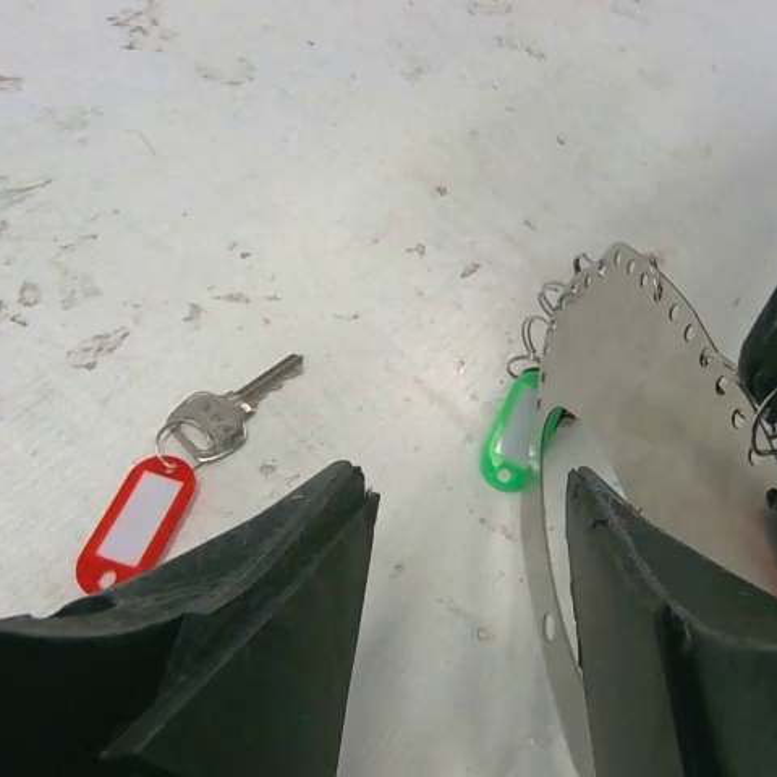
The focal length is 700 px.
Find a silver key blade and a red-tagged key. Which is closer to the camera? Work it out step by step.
Silver key blade: at (279, 373), depth ≈ 25.9 cm
Red-tagged key: at (127, 546), depth ≈ 21.7 cm
Compare the depths: 21.7 < 25.9
Answer: red-tagged key
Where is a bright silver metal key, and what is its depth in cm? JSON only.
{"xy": [212, 413], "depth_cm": 24.5}
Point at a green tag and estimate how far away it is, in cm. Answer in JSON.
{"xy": [513, 449], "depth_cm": 26.6}
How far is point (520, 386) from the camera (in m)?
0.279
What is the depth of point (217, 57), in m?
0.321
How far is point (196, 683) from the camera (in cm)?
6.6
